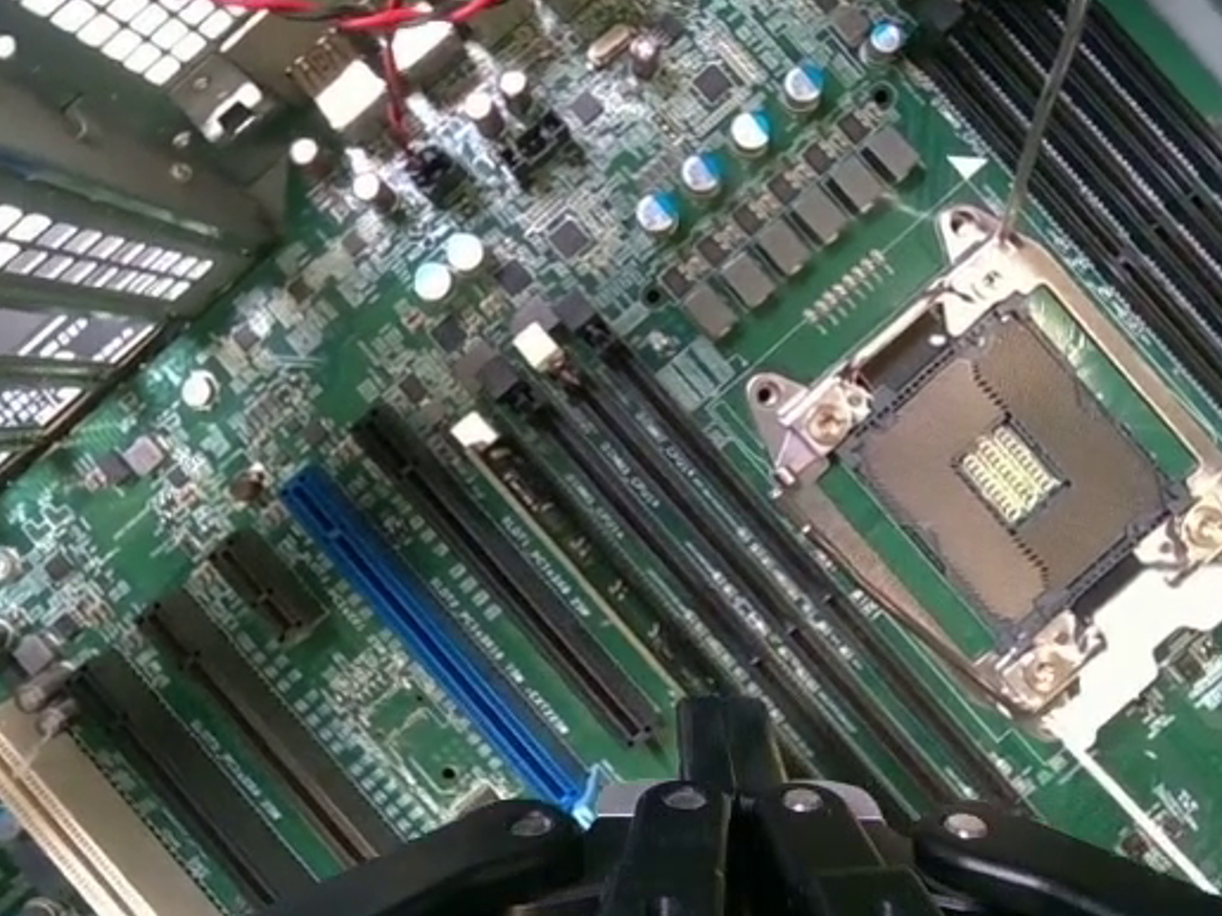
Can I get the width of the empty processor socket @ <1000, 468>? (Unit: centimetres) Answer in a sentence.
I'd put it at 6.0 cm.
